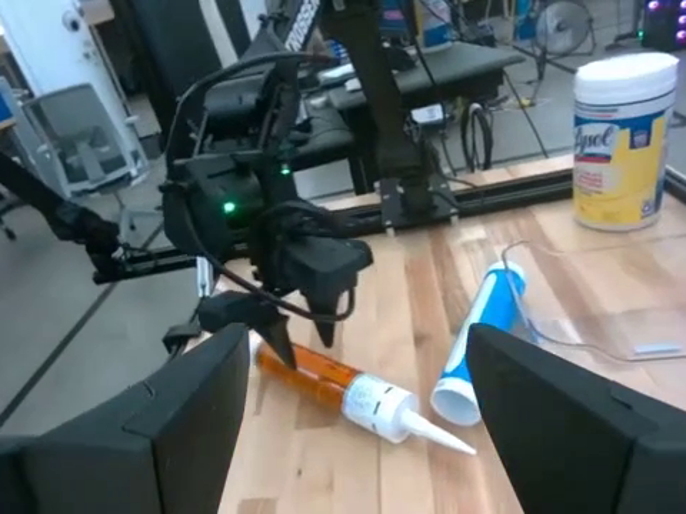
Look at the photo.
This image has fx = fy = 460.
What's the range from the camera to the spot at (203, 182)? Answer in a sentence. It's roughly 0.34 m from the lens.
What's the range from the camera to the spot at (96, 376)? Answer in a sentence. It's roughly 2.06 m from the lens.
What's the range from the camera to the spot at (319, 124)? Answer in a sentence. It's roughly 1.25 m from the lens.
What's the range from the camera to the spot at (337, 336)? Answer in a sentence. It's roughly 0.60 m from the lens.
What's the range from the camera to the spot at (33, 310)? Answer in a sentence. It's roughly 2.76 m from the lens.
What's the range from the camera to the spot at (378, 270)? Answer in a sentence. It's roughly 0.72 m from the lens.
